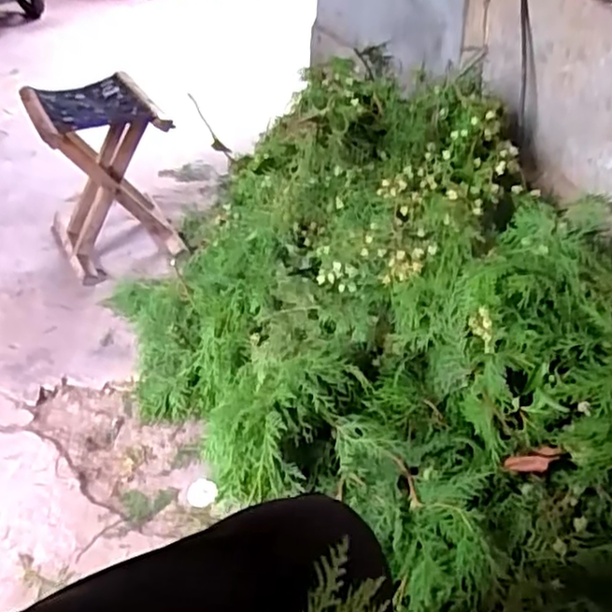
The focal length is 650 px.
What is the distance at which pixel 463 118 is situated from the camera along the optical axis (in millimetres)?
1069

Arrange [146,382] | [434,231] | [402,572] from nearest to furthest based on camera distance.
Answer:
1. [402,572]
2. [434,231]
3. [146,382]

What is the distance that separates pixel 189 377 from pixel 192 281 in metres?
0.187

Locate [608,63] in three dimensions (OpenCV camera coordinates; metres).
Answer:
(0.476, -0.382, 1.014)

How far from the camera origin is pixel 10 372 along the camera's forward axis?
114.2 centimetres

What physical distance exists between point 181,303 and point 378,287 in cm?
40.5

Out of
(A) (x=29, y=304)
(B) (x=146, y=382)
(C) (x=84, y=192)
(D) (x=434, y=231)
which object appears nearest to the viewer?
(D) (x=434, y=231)

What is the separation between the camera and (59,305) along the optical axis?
1267mm

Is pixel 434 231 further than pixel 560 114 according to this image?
No

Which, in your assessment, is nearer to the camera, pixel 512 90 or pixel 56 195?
pixel 512 90

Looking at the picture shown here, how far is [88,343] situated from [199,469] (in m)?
0.367

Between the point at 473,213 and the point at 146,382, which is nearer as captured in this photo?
the point at 473,213

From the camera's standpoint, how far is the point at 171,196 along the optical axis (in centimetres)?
160.3

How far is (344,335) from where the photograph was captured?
95.3 cm

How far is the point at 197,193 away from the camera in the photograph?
1.618m

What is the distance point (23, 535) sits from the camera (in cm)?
88.7

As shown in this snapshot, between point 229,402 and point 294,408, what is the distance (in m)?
0.288

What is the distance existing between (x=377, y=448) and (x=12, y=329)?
2.644 ft

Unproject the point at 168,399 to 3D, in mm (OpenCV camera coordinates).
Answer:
(-226, 154, 1079)

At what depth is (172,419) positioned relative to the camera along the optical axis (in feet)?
3.481

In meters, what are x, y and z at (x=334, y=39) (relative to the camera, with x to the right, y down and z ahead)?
(0.080, -0.755, 1.851)

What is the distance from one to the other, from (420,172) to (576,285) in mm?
365

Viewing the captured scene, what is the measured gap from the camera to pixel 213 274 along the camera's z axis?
1.177 meters
